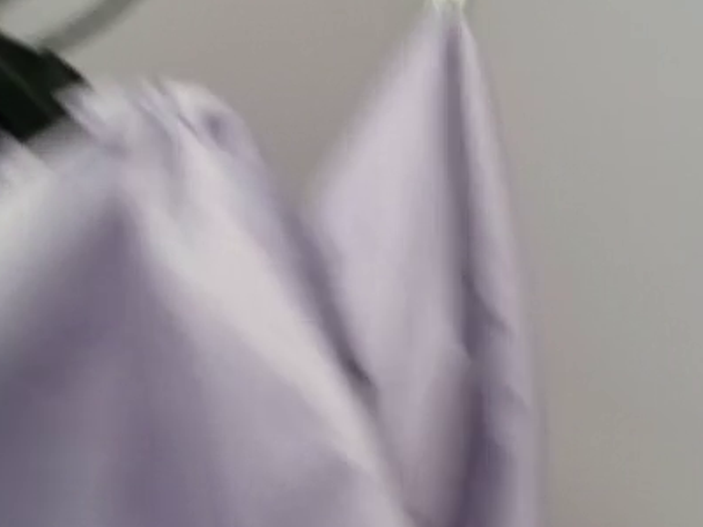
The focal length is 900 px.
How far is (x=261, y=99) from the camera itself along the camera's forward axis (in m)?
0.813

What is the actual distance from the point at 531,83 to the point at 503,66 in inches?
1.76

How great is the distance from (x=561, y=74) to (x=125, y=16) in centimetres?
37.9

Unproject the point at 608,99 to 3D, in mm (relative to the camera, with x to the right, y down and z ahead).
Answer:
(217, -139, 739)

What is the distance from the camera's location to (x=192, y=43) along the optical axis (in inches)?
29.85

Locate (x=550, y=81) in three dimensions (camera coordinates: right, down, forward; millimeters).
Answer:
(179, -164, 792)

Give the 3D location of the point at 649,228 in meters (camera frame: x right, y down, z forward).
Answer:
(0.237, -0.029, 0.694)

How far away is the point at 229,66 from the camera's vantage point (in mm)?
784

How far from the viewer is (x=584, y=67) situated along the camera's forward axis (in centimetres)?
76.3

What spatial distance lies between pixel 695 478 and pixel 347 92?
477 mm

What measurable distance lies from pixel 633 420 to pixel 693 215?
0.548 feet

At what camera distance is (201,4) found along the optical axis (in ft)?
2.467

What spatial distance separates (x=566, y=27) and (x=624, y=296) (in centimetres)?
25.3

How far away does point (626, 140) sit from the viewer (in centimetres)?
72.0

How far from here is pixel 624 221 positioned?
713 mm

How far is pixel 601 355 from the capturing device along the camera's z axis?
71.7 centimetres

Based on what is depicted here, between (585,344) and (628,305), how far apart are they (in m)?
0.052

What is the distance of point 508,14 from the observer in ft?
2.768
